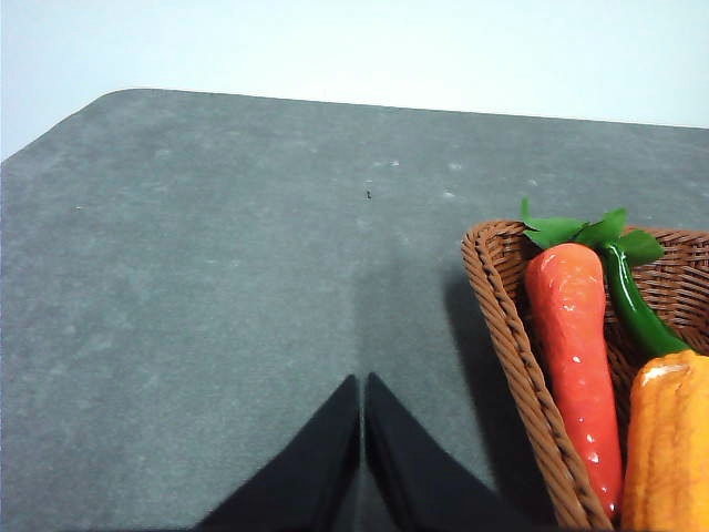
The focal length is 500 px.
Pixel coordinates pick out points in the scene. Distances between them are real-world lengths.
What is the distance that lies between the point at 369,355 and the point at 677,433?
0.160 m

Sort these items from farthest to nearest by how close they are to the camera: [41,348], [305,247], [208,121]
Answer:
[208,121], [305,247], [41,348]

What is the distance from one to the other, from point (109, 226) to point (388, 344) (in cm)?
24.8

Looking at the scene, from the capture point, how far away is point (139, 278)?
34.7 centimetres

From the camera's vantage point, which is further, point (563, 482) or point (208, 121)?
point (208, 121)

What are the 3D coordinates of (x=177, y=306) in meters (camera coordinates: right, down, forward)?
(-0.124, 0.027, 0.327)

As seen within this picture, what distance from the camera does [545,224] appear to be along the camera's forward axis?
0.307 m

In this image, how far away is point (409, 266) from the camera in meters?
0.386

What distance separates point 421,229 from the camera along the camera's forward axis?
434 millimetres

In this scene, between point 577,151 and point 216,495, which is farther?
point 577,151

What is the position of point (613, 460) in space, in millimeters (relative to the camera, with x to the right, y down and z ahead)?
(103, 82, 214)

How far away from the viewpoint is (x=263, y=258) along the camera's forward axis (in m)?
0.380

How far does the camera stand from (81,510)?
212 millimetres

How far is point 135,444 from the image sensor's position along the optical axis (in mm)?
241

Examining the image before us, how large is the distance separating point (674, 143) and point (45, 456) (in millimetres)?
755

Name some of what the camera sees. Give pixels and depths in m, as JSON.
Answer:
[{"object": "red-orange carrot", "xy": [571, 356], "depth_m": 0.244}]

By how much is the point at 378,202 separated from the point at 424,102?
1.016 feet

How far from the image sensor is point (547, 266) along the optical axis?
27.4 cm
